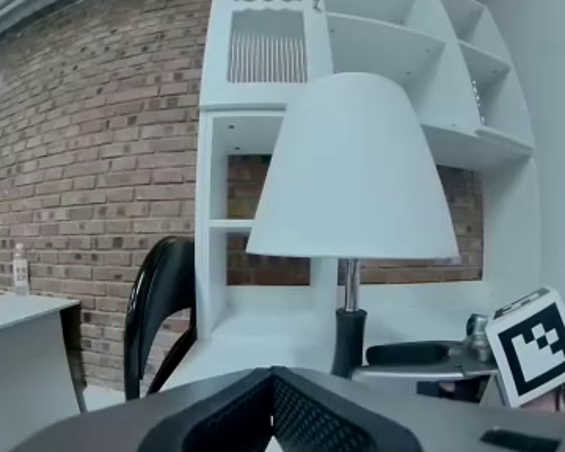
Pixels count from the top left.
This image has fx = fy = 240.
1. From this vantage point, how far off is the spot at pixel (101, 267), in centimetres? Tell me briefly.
Its depth is about 71.7 centimetres.
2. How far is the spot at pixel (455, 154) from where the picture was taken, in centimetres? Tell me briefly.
Maybe 67.4 centimetres.
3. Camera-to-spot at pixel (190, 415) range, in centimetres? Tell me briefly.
It's about 5.8 centimetres away.
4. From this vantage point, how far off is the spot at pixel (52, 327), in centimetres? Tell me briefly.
Looks like 56.8 centimetres.
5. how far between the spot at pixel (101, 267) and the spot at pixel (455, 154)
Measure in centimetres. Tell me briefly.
Estimated: 127.8 centimetres.
